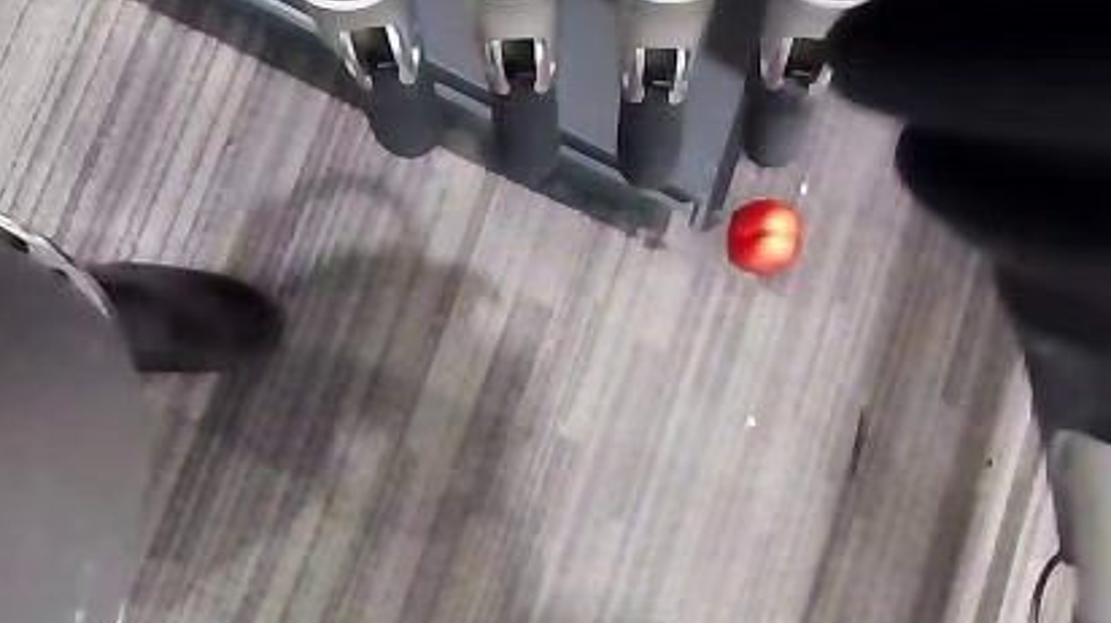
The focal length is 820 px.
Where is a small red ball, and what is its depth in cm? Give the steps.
Position in the image: (764, 238)
Edge pixels: (765, 198), (765, 273)
Size in pixels = 273 - 198 = 75 px
True size ≈ 6.0 cm
Distance = focal length * true size / size in pixels = 820 * 6.0 / 75 = 65.6 cm
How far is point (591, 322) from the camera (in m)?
0.654
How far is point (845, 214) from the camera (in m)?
0.739
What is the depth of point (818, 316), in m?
0.730
